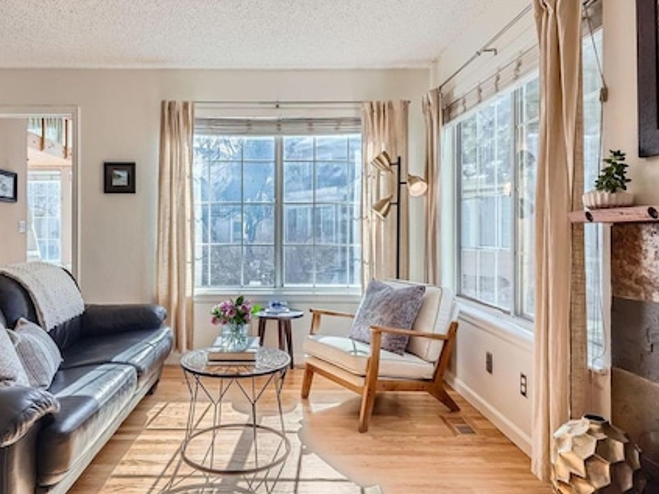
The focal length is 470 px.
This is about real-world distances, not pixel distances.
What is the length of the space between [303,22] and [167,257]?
2.12m

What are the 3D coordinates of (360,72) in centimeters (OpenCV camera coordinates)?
(25, -151, 415)

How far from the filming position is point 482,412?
124 inches

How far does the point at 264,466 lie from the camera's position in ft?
7.49

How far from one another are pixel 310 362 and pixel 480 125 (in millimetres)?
2033

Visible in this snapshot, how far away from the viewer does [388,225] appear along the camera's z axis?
4081mm

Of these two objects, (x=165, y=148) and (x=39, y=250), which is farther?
(x=39, y=250)

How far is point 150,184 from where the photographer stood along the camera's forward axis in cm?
396

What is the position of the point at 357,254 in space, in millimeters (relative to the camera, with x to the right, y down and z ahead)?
(229, 68, 4223)

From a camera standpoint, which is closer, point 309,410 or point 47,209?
point 309,410

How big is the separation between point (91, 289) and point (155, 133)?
57.6 inches

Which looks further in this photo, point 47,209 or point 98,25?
point 47,209

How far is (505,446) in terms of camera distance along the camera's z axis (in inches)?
106

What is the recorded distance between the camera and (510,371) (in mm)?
2833

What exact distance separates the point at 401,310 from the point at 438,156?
1341mm

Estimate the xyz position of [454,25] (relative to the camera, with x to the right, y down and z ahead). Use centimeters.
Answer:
(85, -154, 340)

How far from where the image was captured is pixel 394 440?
8.79 ft

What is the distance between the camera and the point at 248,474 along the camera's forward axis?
2.21m

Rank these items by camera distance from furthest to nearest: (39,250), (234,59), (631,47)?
(39,250) → (234,59) → (631,47)

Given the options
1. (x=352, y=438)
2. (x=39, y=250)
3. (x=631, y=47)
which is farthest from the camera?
(x=39, y=250)

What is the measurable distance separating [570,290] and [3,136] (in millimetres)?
4955

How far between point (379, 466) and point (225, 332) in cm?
123

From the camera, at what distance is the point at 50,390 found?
1995 millimetres
